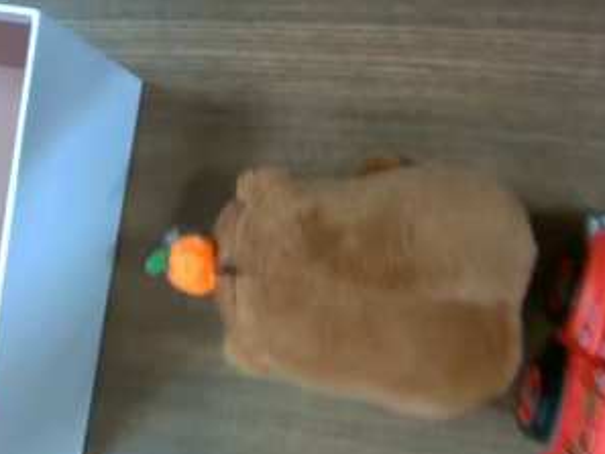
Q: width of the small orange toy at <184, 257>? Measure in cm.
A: 2.1 cm
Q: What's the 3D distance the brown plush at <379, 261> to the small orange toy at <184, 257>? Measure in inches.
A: 3.1 in
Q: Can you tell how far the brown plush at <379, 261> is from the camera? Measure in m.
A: 0.192 m
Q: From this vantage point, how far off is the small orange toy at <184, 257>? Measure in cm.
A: 24.2 cm
